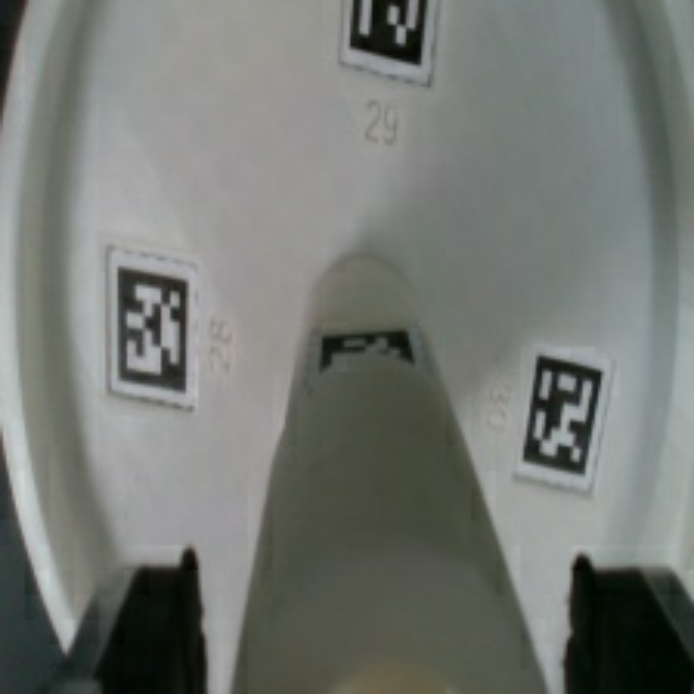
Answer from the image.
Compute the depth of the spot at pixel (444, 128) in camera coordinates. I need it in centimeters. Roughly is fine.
14 centimeters
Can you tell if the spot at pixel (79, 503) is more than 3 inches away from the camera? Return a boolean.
true
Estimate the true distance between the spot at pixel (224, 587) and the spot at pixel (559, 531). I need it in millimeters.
111 millimeters
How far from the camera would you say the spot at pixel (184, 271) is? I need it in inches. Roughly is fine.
6 inches
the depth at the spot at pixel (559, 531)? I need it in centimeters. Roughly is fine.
16 centimeters
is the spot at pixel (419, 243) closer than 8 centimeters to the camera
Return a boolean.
false
